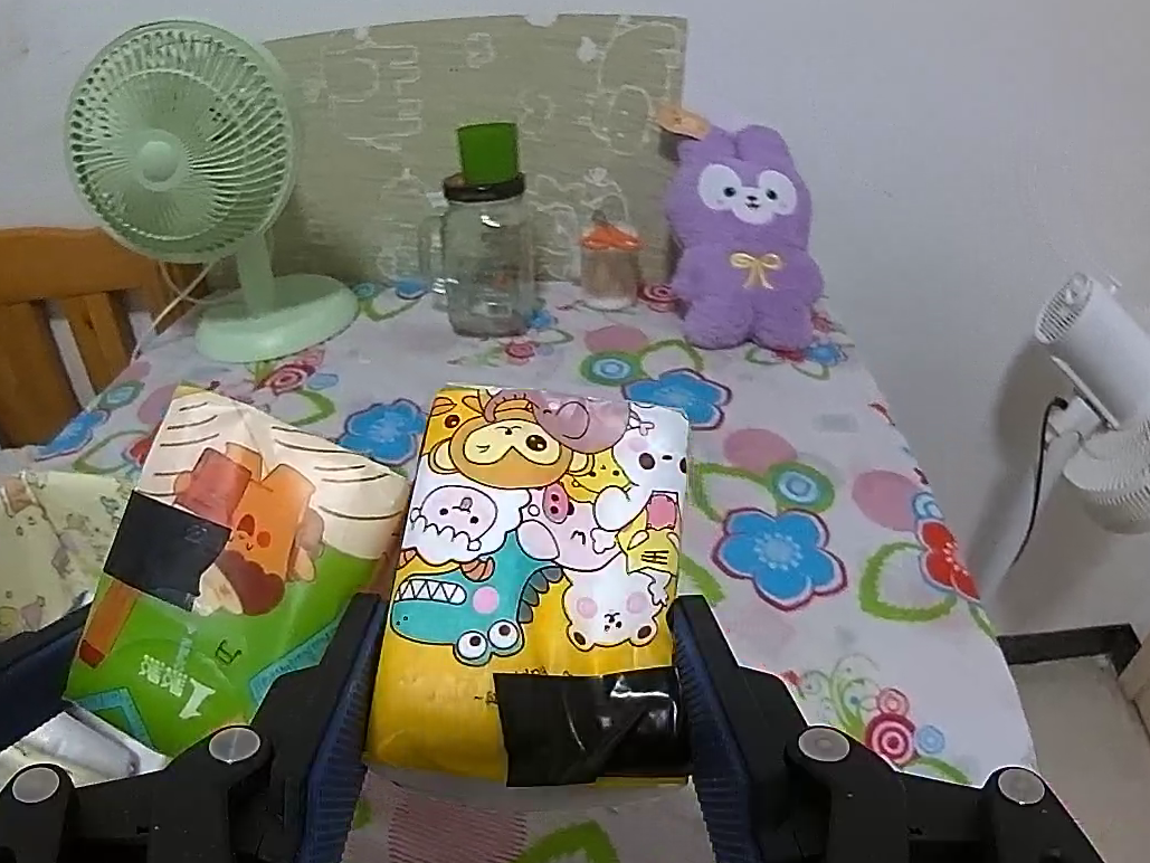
Q: If the yellow cartoon tissue pack near [545, 557] is struck on the side facing away from the green desk fan near [188, 177], which way does it get knocked from the camera's view, left or right?
A: left
Q: Suppose the green desk fan near [188, 177] leans over sideways onto the purple plush bunny near [747, 255]. Which side of the green desk fan near [188, 177] should be propped, right or left, camera's view?
A: right
Q: In image pixels, stepping by dx = x of the green tissue pack near [221, 557] minus x of the small jar near [607, 257] moves you which way, left or right?
A: left
Q: Would a depth camera at this viewpoint give the green desk fan near [188, 177] a greater depth reading than the yellow cartoon tissue pack near [545, 557]?
A: yes
